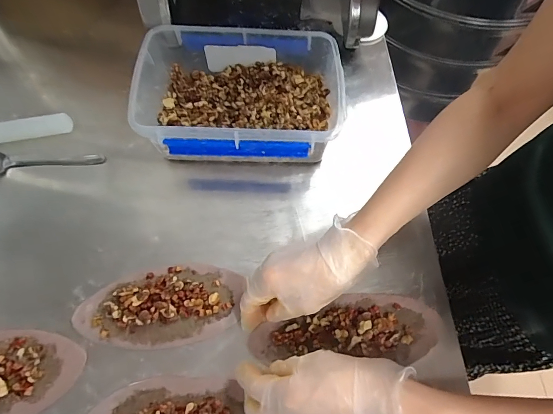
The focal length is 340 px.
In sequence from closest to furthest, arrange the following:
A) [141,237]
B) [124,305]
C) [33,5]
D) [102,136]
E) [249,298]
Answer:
[249,298]
[124,305]
[141,237]
[102,136]
[33,5]

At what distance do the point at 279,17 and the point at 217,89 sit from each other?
193 millimetres

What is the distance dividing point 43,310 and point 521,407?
0.478 m

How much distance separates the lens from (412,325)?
38.7 cm

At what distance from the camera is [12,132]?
0.476m

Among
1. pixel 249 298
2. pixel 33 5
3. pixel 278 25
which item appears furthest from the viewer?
pixel 33 5

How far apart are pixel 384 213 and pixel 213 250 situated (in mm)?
218

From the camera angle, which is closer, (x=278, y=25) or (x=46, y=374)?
(x=46, y=374)

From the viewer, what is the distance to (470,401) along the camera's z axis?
0.851ft

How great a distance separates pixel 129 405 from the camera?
36.5cm

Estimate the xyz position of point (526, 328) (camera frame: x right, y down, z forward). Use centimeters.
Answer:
(42.2, 20.5, 54.4)

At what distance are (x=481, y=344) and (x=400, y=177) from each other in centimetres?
53.2

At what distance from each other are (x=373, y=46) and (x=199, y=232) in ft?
1.338

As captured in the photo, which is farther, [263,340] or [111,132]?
[111,132]

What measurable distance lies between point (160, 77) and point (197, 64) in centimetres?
8.7

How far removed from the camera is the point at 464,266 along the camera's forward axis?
2.227 feet

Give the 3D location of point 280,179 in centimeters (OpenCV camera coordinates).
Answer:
(0.8, -4.1, 50.6)

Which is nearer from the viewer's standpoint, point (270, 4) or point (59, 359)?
point (59, 359)

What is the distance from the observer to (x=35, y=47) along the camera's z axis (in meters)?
0.781

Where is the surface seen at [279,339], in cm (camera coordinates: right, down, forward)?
(0.4, 14.7, 37.9)

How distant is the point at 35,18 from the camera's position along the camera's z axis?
0.695m

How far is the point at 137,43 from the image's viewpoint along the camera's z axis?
2.507 feet

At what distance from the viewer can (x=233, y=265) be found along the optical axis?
0.423m
